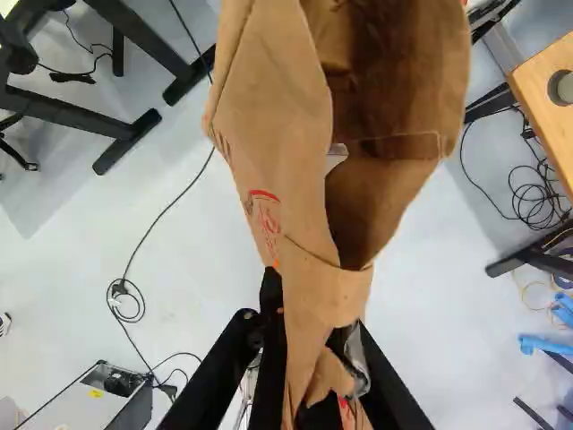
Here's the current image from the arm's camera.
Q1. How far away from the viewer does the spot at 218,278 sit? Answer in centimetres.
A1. 142.4

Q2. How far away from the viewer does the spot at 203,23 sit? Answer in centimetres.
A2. 122.9

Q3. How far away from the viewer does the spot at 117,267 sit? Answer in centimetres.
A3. 149.2

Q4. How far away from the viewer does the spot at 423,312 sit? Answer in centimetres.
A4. 134.4

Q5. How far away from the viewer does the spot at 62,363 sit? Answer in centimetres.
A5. 167.2

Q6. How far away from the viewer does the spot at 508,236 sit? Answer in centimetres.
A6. 123.4

